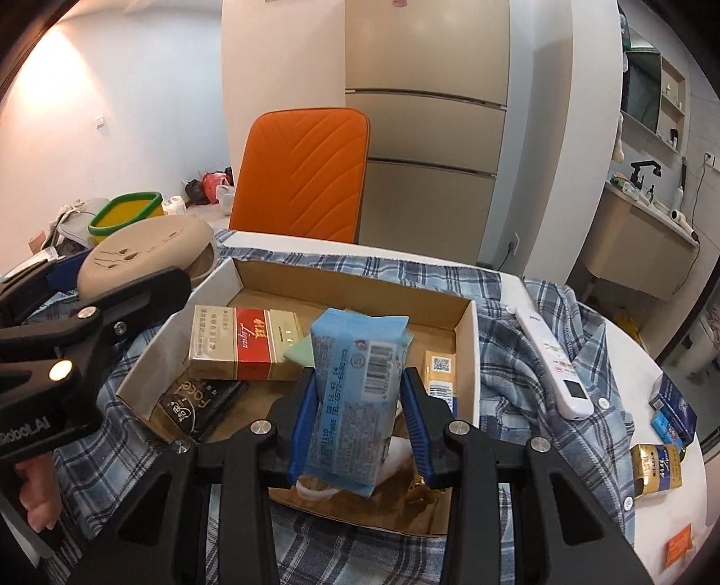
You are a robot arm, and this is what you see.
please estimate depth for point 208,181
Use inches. 91.3 in
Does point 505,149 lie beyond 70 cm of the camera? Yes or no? Yes
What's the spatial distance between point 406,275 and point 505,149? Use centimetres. 128.1 cm
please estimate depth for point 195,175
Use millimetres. 2468 mm
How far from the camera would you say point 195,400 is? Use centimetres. 16.3 cm
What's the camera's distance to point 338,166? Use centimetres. 45.5 cm
